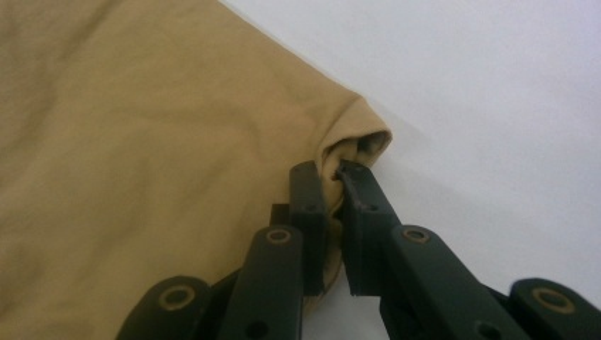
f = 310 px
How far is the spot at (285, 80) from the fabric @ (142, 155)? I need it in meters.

~0.051 meters

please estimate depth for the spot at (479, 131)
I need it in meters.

~0.114 meters

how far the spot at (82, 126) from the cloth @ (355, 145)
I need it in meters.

~0.086 meters

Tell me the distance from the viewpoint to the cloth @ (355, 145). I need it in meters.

~0.091 meters

